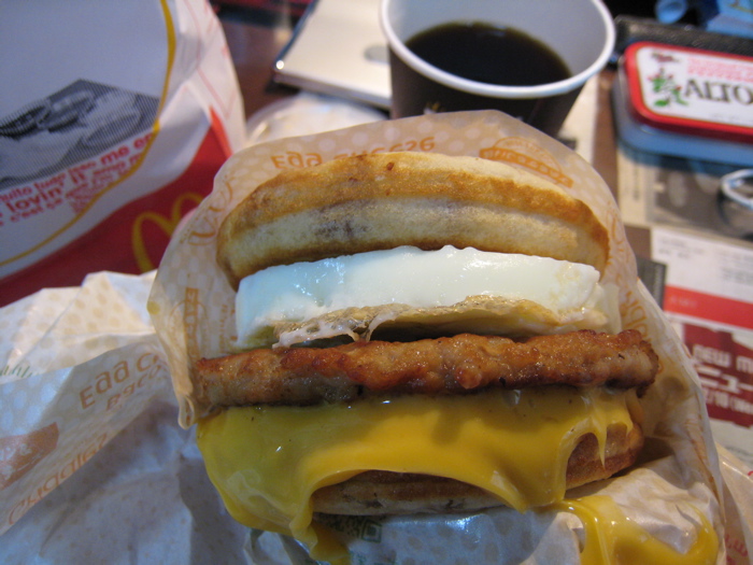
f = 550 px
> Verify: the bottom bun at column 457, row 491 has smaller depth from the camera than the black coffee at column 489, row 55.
Yes
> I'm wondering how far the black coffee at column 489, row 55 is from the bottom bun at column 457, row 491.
164mm
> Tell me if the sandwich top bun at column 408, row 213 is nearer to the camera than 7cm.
No
